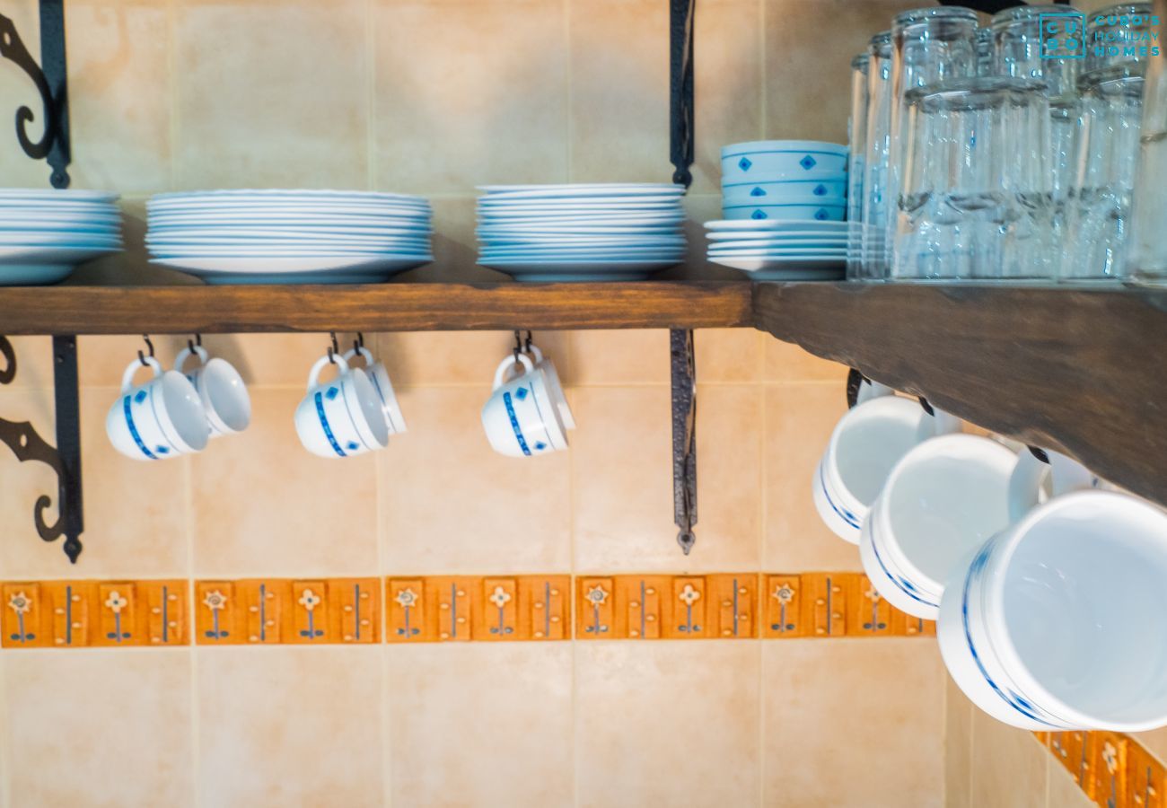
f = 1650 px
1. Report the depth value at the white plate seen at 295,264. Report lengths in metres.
Roughly 1.414m.
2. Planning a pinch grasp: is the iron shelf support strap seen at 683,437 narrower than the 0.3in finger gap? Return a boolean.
False
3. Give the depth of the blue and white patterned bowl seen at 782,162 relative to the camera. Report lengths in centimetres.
Roughly 142.7cm.
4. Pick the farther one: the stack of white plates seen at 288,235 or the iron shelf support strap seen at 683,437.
The iron shelf support strap.
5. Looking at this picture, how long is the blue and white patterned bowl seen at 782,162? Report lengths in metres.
Roughly 0.108m.
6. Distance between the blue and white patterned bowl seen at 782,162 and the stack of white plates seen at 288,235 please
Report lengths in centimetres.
Roughly 42.8cm.
